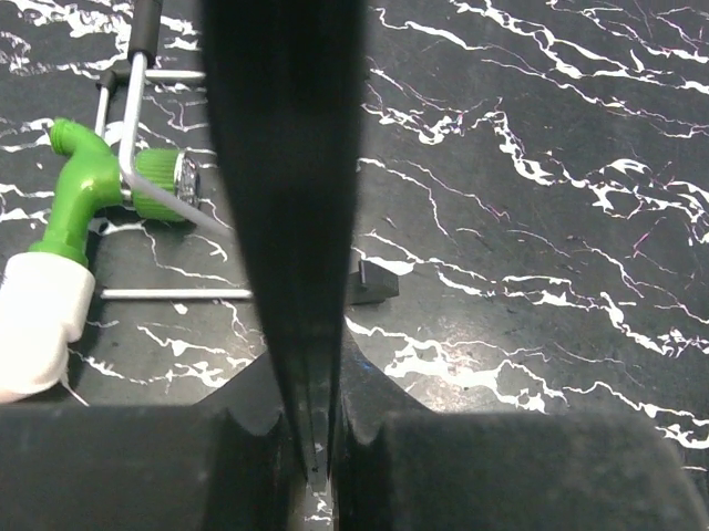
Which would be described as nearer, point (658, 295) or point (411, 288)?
point (411, 288)

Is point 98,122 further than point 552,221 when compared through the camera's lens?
No

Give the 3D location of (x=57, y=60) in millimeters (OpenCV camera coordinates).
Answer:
(-193, -134, 297)

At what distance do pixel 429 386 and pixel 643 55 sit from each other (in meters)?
0.33

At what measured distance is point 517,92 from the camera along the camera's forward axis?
0.36 m

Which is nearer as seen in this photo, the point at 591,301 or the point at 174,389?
the point at 174,389

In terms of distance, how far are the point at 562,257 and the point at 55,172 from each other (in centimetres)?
31.2

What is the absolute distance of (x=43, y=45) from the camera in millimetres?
300

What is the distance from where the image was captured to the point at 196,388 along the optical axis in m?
0.24

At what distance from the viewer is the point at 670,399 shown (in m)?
0.28

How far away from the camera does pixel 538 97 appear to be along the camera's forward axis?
0.36m

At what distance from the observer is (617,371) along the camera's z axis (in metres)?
0.28

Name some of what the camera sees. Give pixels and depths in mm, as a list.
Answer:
- green-and-white plastic fitting (73, 220): 227 mm

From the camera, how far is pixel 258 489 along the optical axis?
0.168 feet

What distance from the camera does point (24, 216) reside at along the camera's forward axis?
25.4 cm

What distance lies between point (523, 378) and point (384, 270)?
0.322ft

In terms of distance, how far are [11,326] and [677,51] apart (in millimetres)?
509

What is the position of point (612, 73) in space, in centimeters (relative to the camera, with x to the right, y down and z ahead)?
(20.0, -15.0, 38.5)
